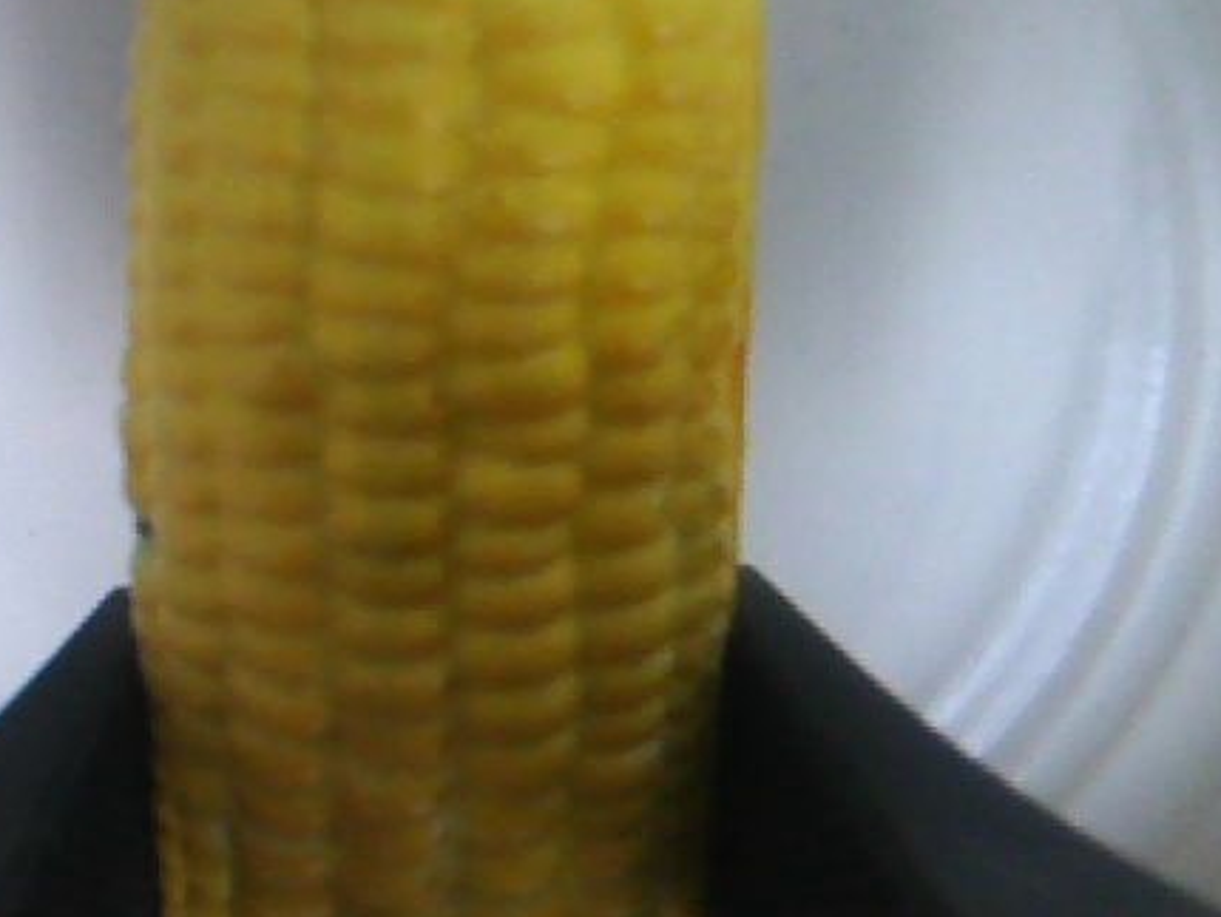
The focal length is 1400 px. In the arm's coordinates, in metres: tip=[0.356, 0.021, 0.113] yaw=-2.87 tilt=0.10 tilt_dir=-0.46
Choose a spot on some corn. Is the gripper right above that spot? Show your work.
Corn: at (450, 52)
Where the gripper would land: (430, 669)
Error right in the picture ~ 0.001 m
Error up in the picture ~ 0.056 m
Picture right, in the arm's axes = (cos(yaw), sin(yaw)) = (cos(-2.87), sin(-2.87)) = (-0.963, -0.268)
Picture up, in the arm's axes = (-sin(yaw), cos(yaw)) = (0.268, -0.963)
Move = error right * picture right + error up * picture up = 0.001 * (-0.963, -0.268) + 0.056 * (0.268, -0.963) = (0.014, -0.054) m
New position = tip + move = (0.356, 0.021) + (0.014, -0.054) = (0.370, -0.033) m
Distance to move = sqrt(0.014**2 + (-0.054)**2) = 0.056 m
Lined up (within 0.02 m)? 0.056 >= 0.02, so no
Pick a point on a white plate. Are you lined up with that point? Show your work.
White plate: at (1063, 461)
Where the gripper would land: (430, 669)
Error right in the picture ~ 0.066 m
Error up in the picture ~ 0.006 m
Picture right, in the arm's axes = (cos(yaw), sin(yaw)) = (cos(-2.87), sin(-2.87)) = (-0.963, -0.268)
Picture up, in the arm's axes = (-sin(yaw), cos(yaw)) = (0.268, -0.963)
Move = error right * picture right + error up * picture up = 0.066 * (-0.963, -0.268) + 0.006 * (0.268, -0.963) = (-0.062, -0.023) m
New position = tip + move = (0.356, 0.021) + (-0.062, -0.023) = (0.294, -0.002) m
Distance to move = sqrt((-0.062)**2 + (-0.023)**2) = 0.066 m
Lined up (within 0.02 m)? 0.066 >= 0.02, so no
